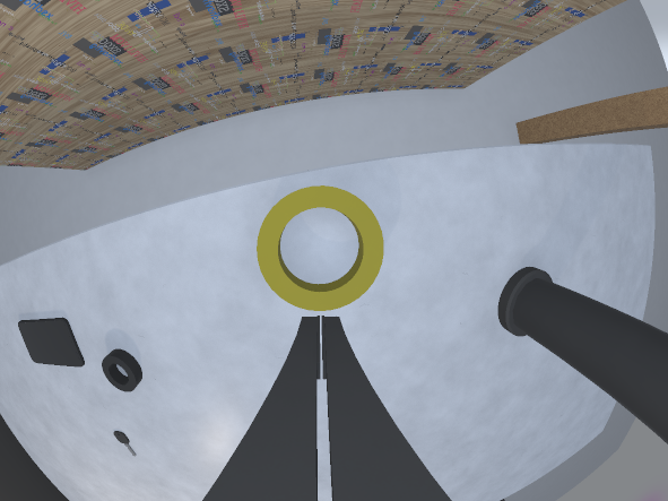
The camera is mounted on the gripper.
I'm trying to tell which is farther from the camera, the key at (123, 440) or the phone at (51, 342).
A) the phone B) the key
Answer:
B
Please determine whether the spot at pixel (517, 392) is closer to the camera than the spot at pixel (359, 53).
A) No B) Yes
Answer:
B
Kindly provide the distance between the key at (123, 440) and the phone at (51, 342).
A) 0.191 meters B) 0.102 meters
Answer:
A
Estimate the distance from the camera to the spot at pixel (198, 230).
A) 0.119 meters B) 0.258 meters C) 0.055 meters D) 0.025 meters
Answer:
B
